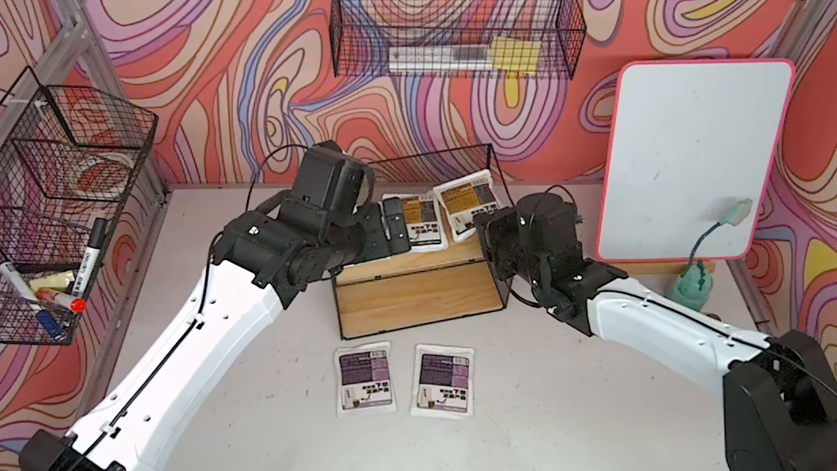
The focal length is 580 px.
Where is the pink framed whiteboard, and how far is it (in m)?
(677, 156), 0.963 m
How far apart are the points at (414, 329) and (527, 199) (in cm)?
38.5
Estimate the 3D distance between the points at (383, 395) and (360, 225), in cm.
36.4
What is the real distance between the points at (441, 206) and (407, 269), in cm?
12.2
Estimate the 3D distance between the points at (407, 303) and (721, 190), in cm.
57.4
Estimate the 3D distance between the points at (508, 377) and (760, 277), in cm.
56.1
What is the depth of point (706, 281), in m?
0.960
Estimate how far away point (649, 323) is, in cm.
57.6
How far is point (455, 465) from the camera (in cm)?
86.6
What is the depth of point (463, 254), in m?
0.919
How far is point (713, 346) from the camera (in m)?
0.520
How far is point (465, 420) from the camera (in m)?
0.903
